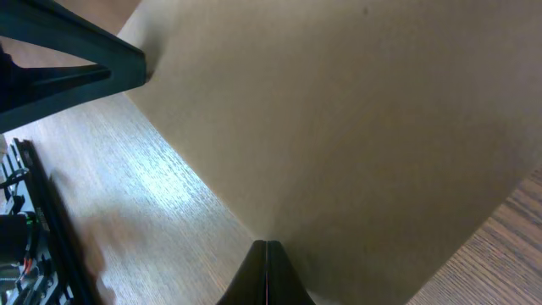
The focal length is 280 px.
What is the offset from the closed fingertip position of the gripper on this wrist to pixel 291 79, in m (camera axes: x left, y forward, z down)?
(-0.009, 0.010, -0.062)

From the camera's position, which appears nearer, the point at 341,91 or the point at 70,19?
the point at 341,91

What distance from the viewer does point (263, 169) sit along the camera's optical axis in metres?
0.102

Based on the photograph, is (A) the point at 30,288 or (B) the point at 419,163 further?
(A) the point at 30,288

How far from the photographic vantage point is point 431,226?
76mm

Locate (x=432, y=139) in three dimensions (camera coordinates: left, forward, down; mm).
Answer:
(-47, 79, -4)

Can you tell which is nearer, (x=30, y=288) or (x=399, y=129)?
(x=399, y=129)

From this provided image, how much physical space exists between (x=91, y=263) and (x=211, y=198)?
0.669ft

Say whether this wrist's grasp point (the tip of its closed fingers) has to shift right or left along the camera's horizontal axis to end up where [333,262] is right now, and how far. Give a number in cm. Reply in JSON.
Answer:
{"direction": "right", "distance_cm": 2.0}

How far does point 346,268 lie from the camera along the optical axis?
0.084m

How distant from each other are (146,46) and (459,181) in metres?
0.160

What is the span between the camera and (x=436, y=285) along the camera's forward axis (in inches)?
6.36

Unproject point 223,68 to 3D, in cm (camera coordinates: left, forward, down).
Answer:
(2.0, 12.3, -3.7)

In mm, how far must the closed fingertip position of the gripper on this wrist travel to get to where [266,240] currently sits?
4

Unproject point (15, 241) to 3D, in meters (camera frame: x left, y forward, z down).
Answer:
(0.309, 0.333, 0.110)

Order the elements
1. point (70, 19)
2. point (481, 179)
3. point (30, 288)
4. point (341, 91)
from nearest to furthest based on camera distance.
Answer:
point (481, 179) → point (341, 91) → point (70, 19) → point (30, 288)

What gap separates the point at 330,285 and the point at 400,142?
0.048m

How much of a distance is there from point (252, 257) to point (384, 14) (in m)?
0.089

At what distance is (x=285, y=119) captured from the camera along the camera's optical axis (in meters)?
0.102

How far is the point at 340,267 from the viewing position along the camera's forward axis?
8.4 centimetres

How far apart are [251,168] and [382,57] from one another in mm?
60

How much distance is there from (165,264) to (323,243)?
23.5 centimetres

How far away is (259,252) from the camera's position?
8.1 cm

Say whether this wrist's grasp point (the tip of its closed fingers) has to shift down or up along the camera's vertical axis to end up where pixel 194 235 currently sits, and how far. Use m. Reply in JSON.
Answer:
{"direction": "down", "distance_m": 0.044}

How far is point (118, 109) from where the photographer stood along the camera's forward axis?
0.354m

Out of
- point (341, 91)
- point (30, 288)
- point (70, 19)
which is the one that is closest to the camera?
point (341, 91)

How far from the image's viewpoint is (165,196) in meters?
0.286
